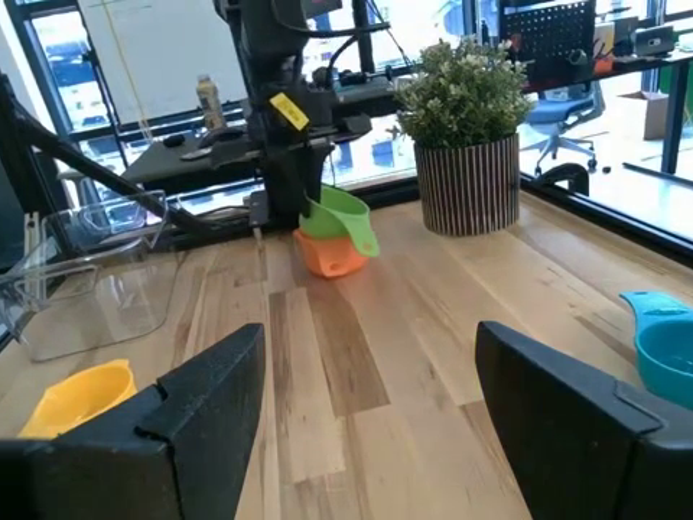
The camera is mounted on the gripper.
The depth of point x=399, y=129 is 0.612m.
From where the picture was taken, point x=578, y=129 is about 3.654m away.
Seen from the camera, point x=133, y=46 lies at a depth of 2.950m.
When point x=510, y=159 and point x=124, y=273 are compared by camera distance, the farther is point x=510, y=159.
